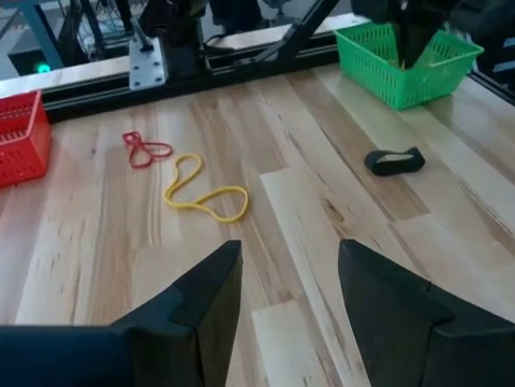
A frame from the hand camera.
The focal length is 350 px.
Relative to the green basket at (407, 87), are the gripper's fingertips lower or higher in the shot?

Lower.

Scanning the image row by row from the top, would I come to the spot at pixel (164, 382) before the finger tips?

No.

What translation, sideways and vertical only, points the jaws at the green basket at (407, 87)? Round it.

15 centimeters right and 4 centimeters up.

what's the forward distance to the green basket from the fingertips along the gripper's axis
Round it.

31 centimeters.

